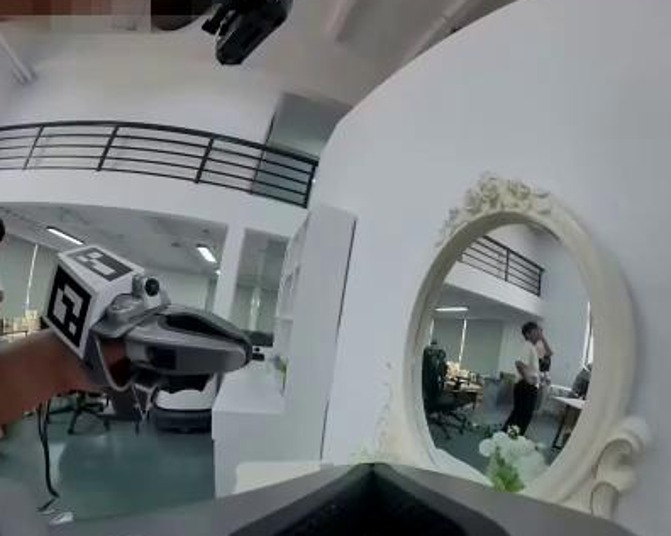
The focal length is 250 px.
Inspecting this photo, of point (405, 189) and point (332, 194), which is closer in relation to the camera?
point (405, 189)

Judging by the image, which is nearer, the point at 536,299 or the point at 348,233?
the point at 536,299

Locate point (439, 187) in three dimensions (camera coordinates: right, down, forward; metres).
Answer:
(0.314, -0.262, 0.767)

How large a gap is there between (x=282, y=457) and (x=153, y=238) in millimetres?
4455

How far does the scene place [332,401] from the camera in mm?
1222

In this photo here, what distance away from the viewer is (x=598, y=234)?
28.5 centimetres

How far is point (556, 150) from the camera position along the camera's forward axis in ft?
1.303

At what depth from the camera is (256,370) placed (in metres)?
2.322

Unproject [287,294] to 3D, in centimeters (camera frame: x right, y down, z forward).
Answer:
(-33.7, 17.6, 178.4)

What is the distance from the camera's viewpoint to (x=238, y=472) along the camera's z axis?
63.4 centimetres

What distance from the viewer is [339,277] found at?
56.68 inches

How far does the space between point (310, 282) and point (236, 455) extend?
1029mm

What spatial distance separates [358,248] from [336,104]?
416.1cm

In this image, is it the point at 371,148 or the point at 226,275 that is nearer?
the point at 371,148

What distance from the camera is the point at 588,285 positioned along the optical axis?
26.1cm

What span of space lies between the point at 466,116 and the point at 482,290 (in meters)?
0.578

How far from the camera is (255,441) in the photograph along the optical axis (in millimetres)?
1151

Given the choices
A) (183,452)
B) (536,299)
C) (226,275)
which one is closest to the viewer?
(536,299)

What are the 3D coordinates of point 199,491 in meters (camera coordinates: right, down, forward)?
(-1.032, 1.453, 1.267)

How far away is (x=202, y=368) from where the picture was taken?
0.208m

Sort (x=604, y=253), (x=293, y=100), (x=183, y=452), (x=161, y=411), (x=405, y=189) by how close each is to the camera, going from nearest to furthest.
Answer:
(x=604, y=253) → (x=405, y=189) → (x=183, y=452) → (x=161, y=411) → (x=293, y=100)

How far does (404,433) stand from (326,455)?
858mm

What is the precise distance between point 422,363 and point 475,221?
0.387 metres
